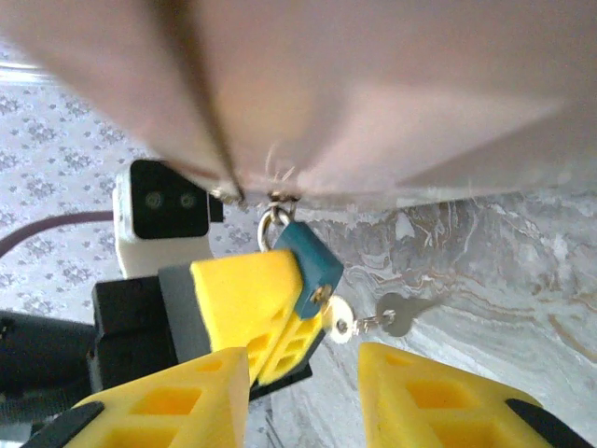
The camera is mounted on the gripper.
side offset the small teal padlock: Right 6 mm.
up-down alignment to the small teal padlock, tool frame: Up 10 mm.
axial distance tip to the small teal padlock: 28 mm.
